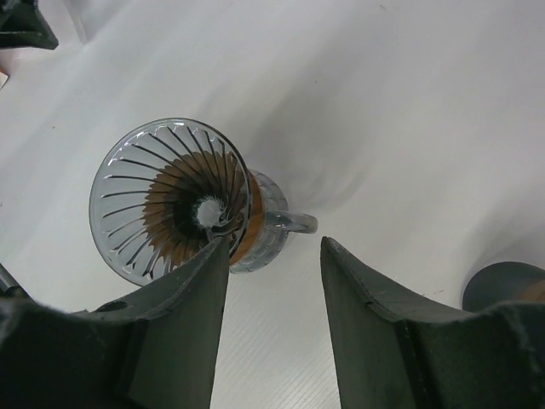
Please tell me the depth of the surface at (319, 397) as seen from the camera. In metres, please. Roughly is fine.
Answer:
The surface at (319, 397) sits about 0.33 m away.
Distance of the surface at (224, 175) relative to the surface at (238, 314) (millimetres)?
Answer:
I'd say 171 mm.
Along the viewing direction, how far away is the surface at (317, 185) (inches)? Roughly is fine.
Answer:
Its depth is about 14 in.
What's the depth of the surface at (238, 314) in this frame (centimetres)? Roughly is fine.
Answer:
35 cm or so.
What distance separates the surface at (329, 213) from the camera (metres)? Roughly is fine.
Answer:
0.35 m or so.
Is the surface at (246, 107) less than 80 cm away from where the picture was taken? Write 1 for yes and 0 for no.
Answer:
1
